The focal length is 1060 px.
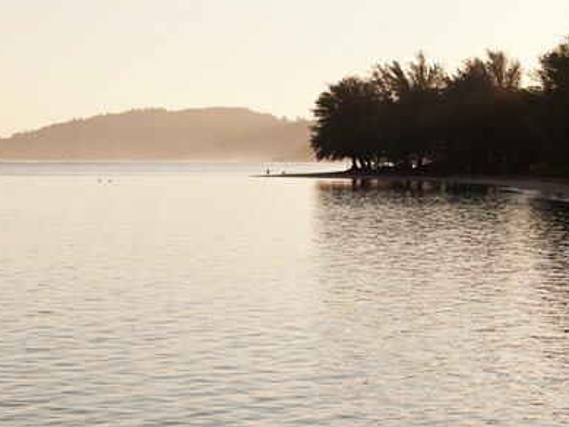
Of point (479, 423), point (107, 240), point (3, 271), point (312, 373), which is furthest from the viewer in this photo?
point (107, 240)

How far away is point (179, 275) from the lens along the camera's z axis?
39.5m

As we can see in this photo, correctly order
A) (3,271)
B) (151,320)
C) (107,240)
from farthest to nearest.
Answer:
(107,240) > (3,271) > (151,320)

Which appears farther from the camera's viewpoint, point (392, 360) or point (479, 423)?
point (392, 360)

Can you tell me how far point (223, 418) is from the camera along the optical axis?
1764 cm

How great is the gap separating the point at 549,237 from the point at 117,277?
25.3 metres

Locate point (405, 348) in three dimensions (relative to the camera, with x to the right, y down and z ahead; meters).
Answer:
(2.75, 3.07, 24.04)

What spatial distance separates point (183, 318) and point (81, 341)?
4239 mm

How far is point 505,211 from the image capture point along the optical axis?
79020 millimetres

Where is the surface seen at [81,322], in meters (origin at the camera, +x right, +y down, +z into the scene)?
(-5.34, 2.86, 28.02)

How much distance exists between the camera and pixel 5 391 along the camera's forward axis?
19.8 metres

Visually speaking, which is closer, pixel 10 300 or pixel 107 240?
pixel 10 300

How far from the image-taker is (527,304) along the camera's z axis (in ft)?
101

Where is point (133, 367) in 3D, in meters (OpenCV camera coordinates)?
(-3.11, 3.19, 22.05)

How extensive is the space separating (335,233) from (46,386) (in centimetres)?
4094

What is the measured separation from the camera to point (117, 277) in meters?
38.9

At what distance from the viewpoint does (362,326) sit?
27246 millimetres

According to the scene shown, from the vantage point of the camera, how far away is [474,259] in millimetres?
44187

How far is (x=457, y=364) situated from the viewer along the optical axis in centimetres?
2213

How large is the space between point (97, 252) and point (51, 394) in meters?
30.0

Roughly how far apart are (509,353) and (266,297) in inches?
447

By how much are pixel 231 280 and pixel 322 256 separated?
9.73m

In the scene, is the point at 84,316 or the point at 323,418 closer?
the point at 323,418
